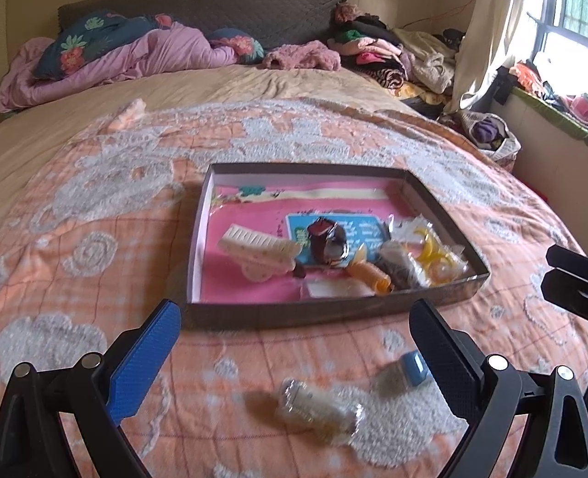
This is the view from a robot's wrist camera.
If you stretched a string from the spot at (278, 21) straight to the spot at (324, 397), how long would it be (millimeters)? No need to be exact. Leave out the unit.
2080

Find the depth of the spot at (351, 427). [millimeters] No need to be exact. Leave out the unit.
162

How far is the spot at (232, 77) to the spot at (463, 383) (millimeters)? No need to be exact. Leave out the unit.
1206

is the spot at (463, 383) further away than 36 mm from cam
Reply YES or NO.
YES

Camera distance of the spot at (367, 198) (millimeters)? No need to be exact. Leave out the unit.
400

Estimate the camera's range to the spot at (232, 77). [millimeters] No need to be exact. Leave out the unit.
1000

